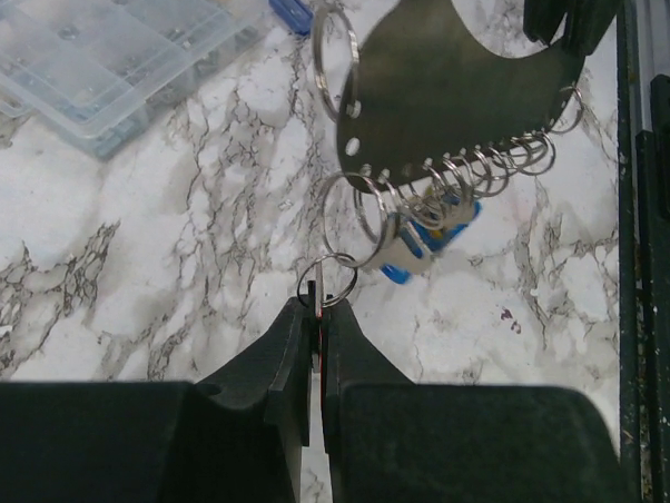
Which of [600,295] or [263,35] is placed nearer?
[600,295]

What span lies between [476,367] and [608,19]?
0.737ft

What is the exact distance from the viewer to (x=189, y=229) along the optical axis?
307 millimetres

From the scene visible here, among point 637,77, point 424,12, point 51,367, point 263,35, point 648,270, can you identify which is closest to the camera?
point 424,12

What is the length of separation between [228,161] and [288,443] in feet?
0.959

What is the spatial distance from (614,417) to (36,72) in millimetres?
463

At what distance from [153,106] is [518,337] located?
0.318m

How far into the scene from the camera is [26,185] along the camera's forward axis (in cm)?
30.0

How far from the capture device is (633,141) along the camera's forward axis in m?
0.436

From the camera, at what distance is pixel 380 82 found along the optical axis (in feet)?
0.307

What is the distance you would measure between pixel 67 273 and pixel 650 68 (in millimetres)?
620

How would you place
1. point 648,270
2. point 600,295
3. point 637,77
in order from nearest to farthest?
point 600,295 → point 648,270 → point 637,77

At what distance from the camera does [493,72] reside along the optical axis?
124 mm

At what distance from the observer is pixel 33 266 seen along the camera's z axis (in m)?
0.277

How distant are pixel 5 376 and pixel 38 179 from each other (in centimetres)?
13.5

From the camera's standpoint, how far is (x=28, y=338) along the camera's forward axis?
258mm

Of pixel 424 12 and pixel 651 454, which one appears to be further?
pixel 651 454

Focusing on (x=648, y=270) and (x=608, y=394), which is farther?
(x=648, y=270)

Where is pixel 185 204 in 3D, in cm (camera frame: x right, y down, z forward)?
(-10.8, -3.4, 31.5)

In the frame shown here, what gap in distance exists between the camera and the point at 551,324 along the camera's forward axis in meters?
0.325

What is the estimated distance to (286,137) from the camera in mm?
357

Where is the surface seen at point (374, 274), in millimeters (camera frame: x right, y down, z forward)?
(29, 17, 317)

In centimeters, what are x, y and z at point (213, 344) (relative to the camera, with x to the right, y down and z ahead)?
(-7.7, 5.9, 27.5)
